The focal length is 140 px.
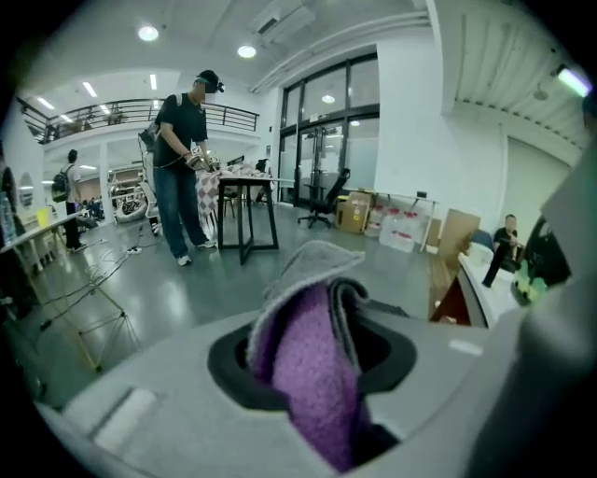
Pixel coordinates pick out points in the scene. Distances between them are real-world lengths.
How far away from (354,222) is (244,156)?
19.252 ft

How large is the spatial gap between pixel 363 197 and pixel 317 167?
196.2 centimetres

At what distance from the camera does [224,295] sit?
2.780ft

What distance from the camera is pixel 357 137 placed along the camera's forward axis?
9.427 ft

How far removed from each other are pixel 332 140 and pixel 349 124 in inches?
23.60

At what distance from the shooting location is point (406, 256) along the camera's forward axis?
1.62 m

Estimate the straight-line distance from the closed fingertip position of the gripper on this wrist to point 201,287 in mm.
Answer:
1140

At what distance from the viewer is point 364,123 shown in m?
2.65

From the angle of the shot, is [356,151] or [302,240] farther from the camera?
[356,151]

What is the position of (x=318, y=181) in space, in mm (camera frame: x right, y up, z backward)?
(368, 1581, -3882)

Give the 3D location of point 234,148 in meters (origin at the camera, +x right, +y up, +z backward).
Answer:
(-3.012, 3.724, -5.046)

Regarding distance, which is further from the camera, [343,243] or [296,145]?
[296,145]

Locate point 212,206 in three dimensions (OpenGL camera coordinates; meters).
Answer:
(-0.777, 0.249, -1.035)

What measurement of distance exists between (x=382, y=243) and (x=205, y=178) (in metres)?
2.33

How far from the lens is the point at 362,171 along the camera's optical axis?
3038mm

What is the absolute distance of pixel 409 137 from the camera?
6.228ft

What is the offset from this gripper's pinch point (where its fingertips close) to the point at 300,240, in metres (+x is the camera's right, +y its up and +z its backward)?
(-0.073, 0.003, -1.785)

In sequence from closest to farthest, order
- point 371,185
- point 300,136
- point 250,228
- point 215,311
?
point 215,311 < point 250,228 < point 371,185 < point 300,136

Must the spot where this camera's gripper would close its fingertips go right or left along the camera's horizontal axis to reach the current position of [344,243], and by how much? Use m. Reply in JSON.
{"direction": "right", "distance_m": 0.534}

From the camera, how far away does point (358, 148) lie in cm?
294.4

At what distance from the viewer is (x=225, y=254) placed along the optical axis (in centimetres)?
136.1

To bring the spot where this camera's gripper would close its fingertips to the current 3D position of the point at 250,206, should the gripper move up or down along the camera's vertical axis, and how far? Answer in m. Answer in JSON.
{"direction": "up", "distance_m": 0.414}

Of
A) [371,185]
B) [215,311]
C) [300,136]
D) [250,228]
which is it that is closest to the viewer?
[215,311]

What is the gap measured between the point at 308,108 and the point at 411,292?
516.7 centimetres

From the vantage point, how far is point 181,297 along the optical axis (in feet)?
2.44

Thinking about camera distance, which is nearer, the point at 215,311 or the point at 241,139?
the point at 215,311

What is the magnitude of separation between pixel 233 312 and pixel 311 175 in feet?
13.03
